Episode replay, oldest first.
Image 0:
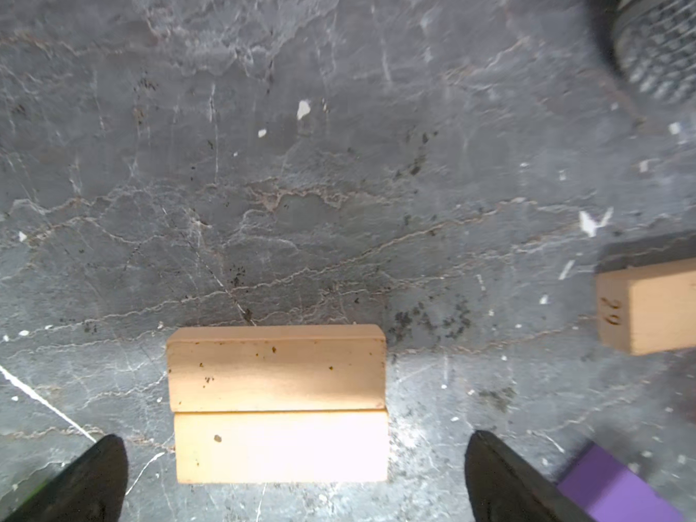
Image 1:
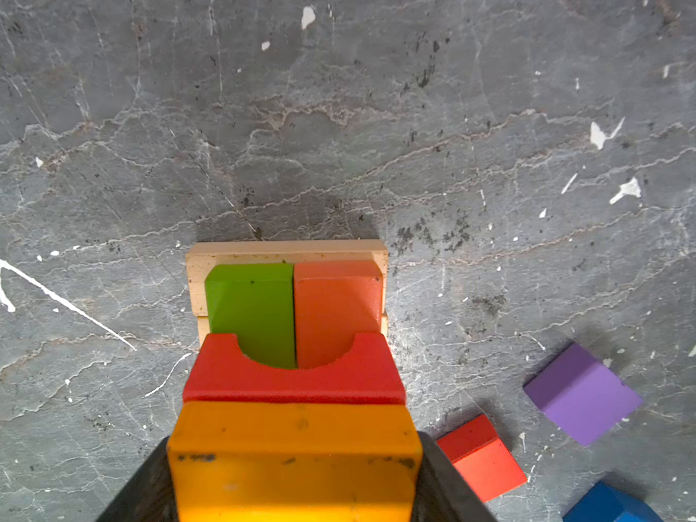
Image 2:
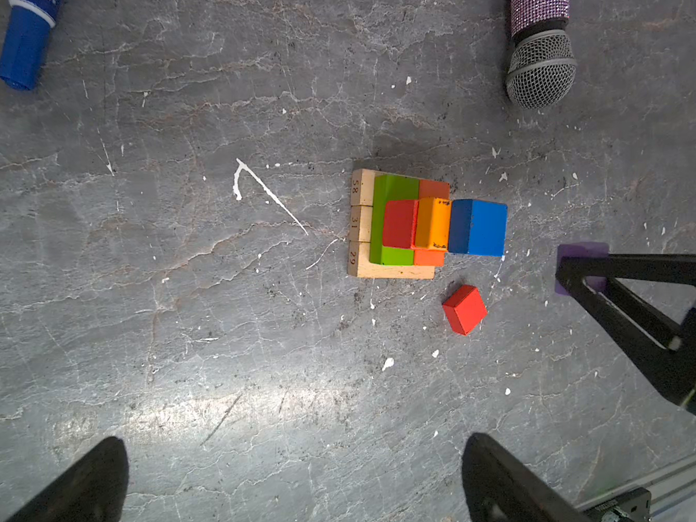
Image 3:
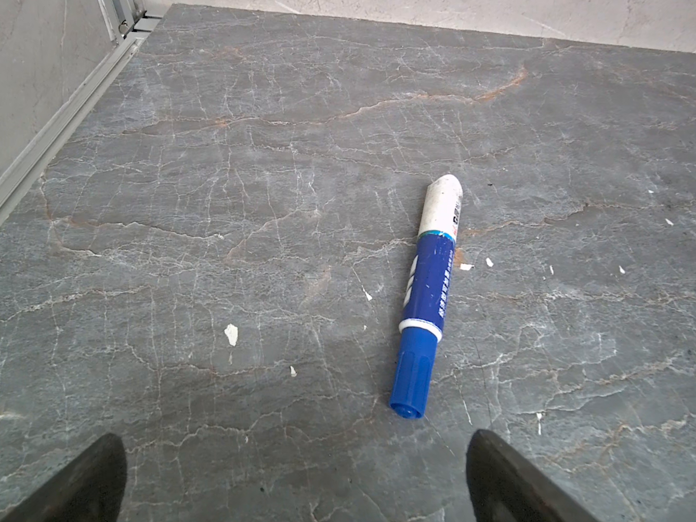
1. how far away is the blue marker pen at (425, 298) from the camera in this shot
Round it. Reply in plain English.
Approximately 7 in.
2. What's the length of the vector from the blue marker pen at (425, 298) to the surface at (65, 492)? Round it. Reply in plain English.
They're about 6 in apart.
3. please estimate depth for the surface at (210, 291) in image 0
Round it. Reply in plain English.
Somewhere near 5 in.
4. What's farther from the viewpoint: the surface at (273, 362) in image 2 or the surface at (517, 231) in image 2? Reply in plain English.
The surface at (517, 231) in image 2 is deeper.
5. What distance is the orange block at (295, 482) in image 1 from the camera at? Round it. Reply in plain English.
The camera is 3 in from the orange block at (295, 482) in image 1.
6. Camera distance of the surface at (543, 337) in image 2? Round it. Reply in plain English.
It's 16 in away.
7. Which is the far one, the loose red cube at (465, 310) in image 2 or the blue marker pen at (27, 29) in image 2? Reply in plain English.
That's the loose red cube.
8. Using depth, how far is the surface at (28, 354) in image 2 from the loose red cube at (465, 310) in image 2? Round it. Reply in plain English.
They're about 12 in apart.
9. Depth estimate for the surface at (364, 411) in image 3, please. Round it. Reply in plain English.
It's 6 in away.
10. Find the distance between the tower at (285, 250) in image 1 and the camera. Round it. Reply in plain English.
Roughly 5 in from the viewpoint.
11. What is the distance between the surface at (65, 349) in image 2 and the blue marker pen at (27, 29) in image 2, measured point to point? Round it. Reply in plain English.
About 6 in apart.
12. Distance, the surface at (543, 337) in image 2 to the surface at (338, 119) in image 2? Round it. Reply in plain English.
Around 12 in.
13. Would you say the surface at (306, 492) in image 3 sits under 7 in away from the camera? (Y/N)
Y.
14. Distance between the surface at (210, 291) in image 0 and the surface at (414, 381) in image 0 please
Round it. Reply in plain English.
approx 3 in
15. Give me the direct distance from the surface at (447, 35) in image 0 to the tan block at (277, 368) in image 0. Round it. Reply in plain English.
About 5 in apart.
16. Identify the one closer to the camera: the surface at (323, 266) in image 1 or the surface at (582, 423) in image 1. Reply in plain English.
Going with the surface at (323, 266) in image 1.
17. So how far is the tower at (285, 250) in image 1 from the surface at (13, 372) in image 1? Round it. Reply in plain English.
Roughly 6 in in a straight line.
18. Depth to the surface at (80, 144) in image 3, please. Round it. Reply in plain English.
It's about 9 in away.
